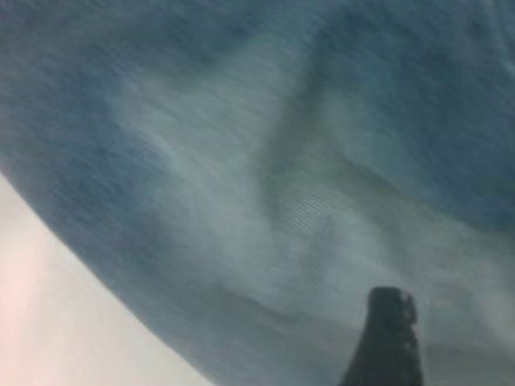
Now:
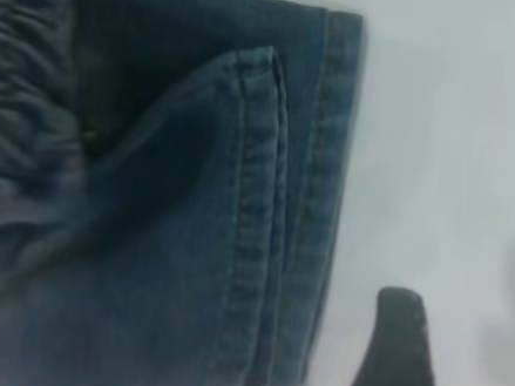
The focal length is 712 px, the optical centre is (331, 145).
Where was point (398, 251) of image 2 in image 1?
out of view
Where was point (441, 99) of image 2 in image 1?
out of view
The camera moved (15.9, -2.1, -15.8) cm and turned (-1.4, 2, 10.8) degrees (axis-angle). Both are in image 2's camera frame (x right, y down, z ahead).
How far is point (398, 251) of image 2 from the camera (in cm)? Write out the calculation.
Same point in image 1: out of view, so can't triangulate
Depth ≈ 34.5 cm
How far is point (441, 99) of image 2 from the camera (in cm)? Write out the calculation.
Same point in image 1: out of view, so can't triangulate
Depth ≈ 35.2 cm
